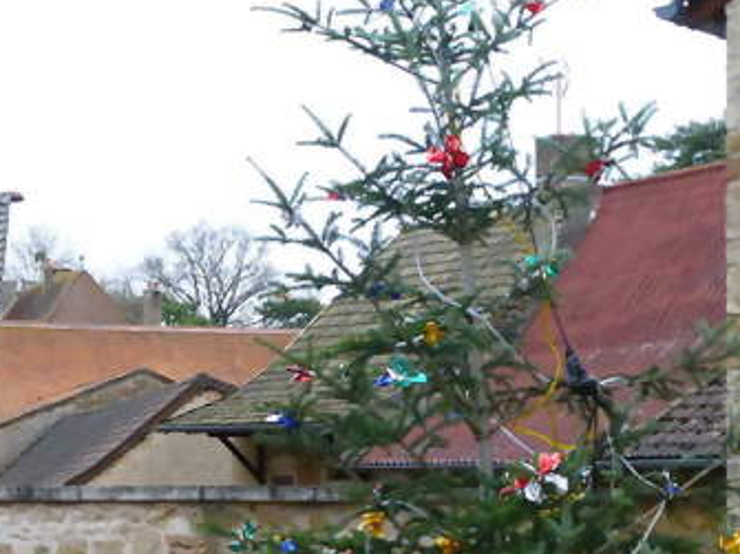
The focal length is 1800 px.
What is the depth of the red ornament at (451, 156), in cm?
757.4
